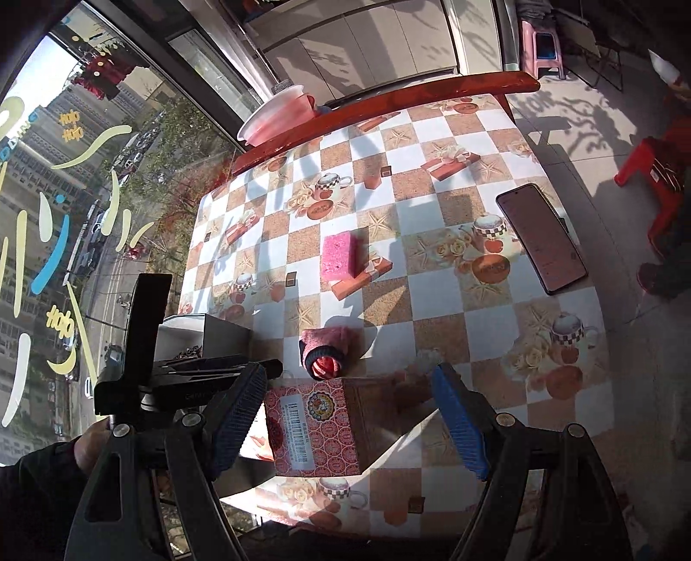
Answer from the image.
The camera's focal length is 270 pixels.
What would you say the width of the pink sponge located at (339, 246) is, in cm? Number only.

5.2

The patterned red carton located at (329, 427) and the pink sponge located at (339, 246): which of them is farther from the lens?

pink sponge

